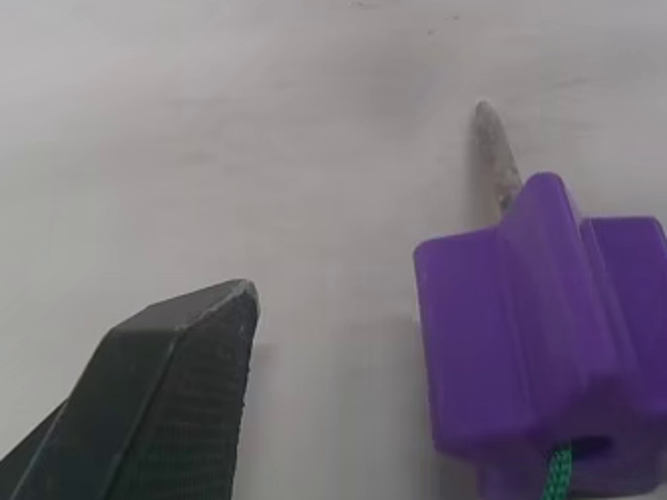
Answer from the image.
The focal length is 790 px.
The distance from the purple block at (566, 331) to the spot at (361, 166) is 7 cm.
From where the picture was taken, the purple block at (566, 331) is about 8 cm away.
Of the pair the spot at (480, 176) and the spot at (289, 427), the one farther out is the spot at (480, 176).
distance from the spot at (582, 347) to the spot at (309, 359) is roughly 5 cm
Judging by eye, the spot at (200, 331) is 8 cm from the camera.
